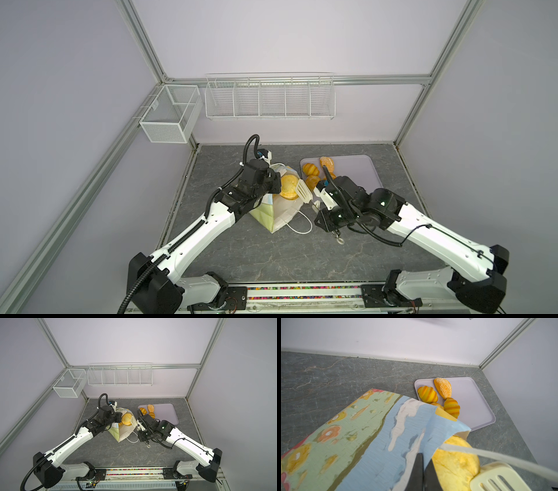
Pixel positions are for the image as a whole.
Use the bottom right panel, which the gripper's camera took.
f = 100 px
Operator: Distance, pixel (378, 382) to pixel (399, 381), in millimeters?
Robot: 81 millimeters
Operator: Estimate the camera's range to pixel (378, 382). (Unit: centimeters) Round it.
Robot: 40 centimeters
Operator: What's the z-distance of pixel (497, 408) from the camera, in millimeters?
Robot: 552 millimeters
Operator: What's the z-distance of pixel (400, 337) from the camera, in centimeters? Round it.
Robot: 43 centimeters
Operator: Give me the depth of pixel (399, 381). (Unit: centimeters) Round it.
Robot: 43 centimeters
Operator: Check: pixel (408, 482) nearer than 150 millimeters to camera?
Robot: yep
